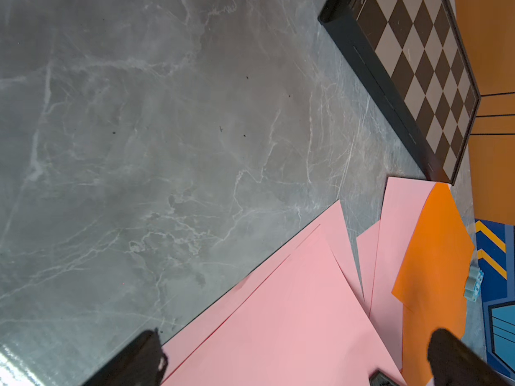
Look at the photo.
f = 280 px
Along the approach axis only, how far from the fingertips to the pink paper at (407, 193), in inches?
11.9in.
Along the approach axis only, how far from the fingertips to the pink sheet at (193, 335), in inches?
3.4in.
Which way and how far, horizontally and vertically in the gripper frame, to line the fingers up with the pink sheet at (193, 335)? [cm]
8.3cm left and 11.2cm down.
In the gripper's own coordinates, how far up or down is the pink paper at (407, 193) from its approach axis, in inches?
4.2in down.
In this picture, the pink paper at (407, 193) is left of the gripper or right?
Right.
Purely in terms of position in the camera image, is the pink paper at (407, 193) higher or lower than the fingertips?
Higher.
